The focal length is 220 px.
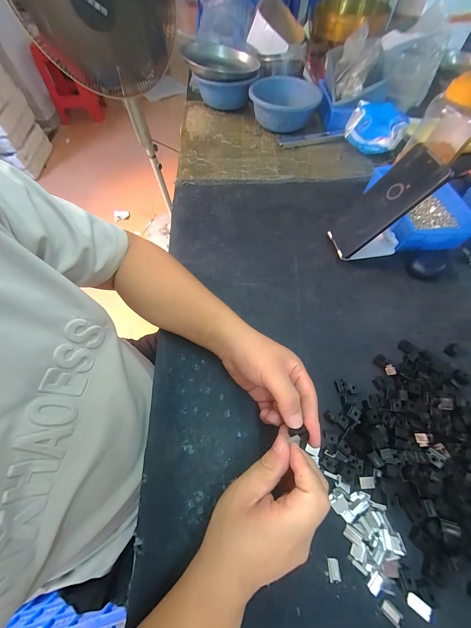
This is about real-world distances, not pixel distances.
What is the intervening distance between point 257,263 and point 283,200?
20.5cm

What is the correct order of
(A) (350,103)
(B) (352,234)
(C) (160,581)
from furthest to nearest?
(A) (350,103) → (B) (352,234) → (C) (160,581)

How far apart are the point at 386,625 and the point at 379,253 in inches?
19.51

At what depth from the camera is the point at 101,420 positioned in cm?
26.0

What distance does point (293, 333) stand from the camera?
0.350 m

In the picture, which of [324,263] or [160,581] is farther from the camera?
[324,263]

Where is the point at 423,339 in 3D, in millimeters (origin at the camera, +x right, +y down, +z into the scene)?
(300, 41, 349)

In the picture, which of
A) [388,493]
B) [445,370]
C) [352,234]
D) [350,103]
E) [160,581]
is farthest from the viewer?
[350,103]

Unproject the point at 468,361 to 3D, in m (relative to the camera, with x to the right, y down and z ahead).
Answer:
(0.357, 0.072, 0.334)

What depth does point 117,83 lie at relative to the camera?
787 mm

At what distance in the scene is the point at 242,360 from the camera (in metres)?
0.247

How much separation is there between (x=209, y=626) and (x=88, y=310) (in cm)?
30.6

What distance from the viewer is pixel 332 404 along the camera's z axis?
0.994 feet

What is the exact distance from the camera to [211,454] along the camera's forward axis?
27.3 centimetres

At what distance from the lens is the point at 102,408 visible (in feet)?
0.869

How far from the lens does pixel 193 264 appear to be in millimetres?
407

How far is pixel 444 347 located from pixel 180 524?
44.1 centimetres

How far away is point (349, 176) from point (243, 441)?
2.148ft

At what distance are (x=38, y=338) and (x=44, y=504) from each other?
0.160 m

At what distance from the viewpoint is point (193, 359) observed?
1.073 feet

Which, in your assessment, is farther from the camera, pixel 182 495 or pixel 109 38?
pixel 109 38

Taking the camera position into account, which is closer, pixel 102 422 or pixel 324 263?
pixel 102 422

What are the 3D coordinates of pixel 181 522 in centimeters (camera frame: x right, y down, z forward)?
(-6.1, 23.3, 24.4)
